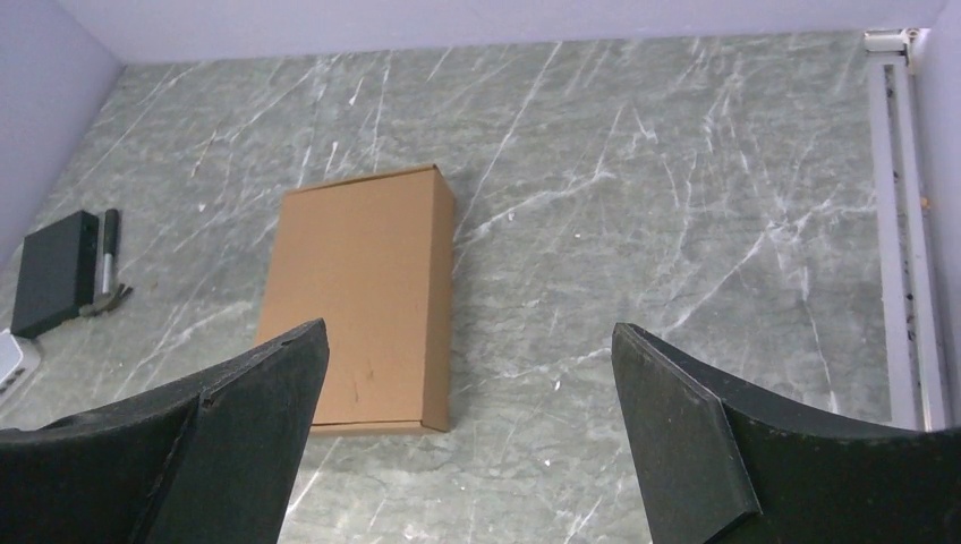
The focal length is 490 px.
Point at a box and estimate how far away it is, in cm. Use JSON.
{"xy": [362, 260], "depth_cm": 48.9}
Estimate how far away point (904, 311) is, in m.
0.41
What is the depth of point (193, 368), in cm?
56.7
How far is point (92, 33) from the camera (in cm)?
82.3
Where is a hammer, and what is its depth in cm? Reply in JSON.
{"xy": [115, 291], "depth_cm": 63.5}
